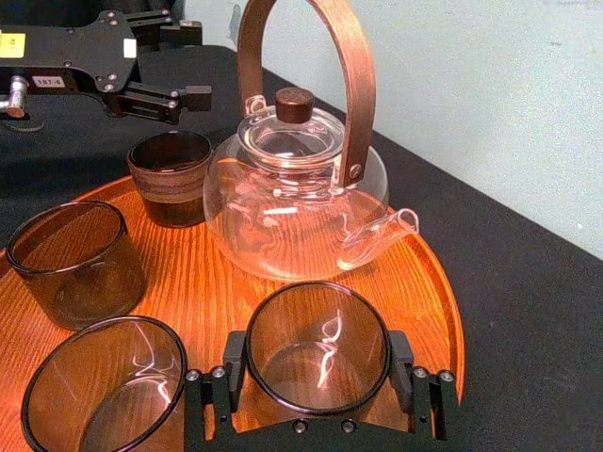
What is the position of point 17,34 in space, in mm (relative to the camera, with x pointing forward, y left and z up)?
(264, 205, 141)

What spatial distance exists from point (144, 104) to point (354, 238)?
0.180 meters

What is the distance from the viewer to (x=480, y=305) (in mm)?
273

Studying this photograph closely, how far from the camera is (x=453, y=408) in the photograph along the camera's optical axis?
0.141 metres

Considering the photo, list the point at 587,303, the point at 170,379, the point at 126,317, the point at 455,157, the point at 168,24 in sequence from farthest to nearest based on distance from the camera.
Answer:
the point at 455,157 → the point at 168,24 → the point at 587,303 → the point at 170,379 → the point at 126,317

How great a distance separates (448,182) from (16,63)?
1.262 feet

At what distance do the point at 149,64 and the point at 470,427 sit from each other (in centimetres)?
71.6

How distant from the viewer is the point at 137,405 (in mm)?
207

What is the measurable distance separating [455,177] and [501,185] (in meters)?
0.048

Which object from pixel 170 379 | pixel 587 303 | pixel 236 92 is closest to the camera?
pixel 170 379

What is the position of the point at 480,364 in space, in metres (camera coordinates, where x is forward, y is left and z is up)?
(0.236, -0.114, -0.086)

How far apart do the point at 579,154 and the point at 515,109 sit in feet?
0.215

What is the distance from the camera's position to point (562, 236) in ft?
1.100

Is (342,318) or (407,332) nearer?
(342,318)

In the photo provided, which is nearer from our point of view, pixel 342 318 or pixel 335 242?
pixel 342 318

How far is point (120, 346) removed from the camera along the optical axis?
0.194 m

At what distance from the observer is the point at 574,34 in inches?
10.76

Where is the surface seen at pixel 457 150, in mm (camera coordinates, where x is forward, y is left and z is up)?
(395, -164, 87)

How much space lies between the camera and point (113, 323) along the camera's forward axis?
0.183 m

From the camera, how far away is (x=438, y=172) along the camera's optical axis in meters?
0.407

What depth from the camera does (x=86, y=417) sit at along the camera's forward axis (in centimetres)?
19.4

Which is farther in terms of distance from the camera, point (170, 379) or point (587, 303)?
point (587, 303)

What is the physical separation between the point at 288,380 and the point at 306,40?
1.636 ft
